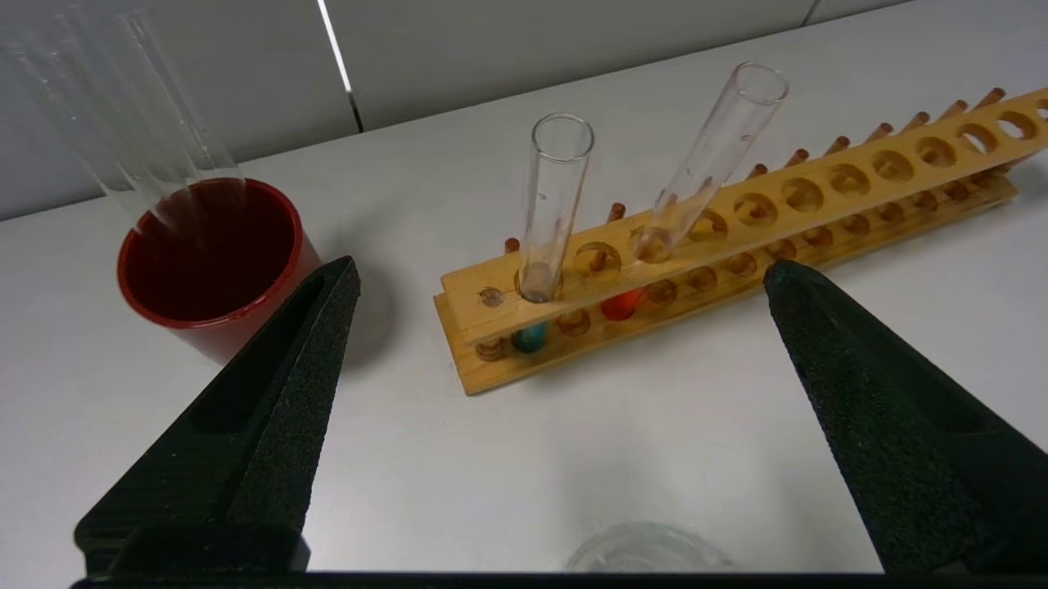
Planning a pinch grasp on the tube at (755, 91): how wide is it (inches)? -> 0.7 inches
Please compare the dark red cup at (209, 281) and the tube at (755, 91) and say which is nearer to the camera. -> The tube
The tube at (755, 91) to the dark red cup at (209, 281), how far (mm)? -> 275 millimetres
